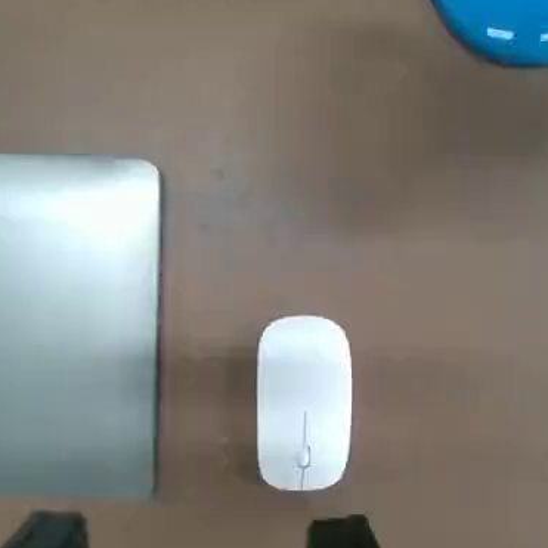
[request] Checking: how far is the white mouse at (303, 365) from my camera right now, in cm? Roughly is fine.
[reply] 35 centimeters
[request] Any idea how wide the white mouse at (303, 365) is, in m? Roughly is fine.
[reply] 0.06 meters
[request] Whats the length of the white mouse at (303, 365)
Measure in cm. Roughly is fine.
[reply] 11 centimeters
